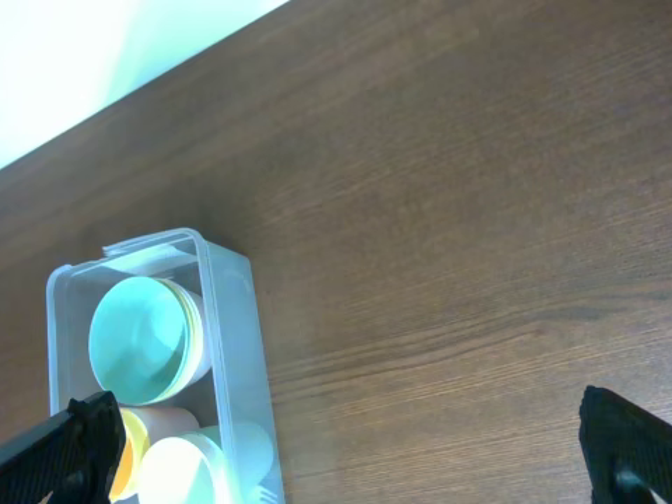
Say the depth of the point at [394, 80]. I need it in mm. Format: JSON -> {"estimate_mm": 452}
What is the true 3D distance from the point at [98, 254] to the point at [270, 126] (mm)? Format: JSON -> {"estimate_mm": 270}
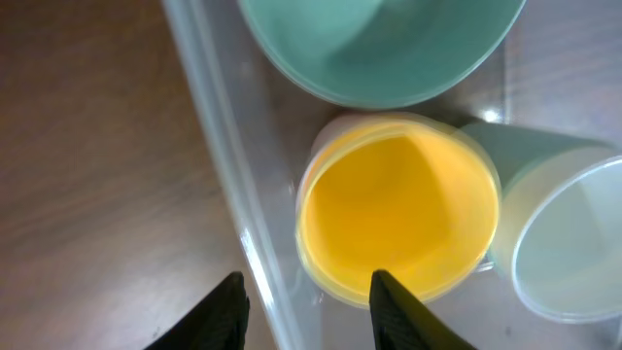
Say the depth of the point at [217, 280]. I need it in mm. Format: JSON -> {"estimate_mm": 255}
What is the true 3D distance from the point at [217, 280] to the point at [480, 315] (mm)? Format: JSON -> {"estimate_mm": 230}
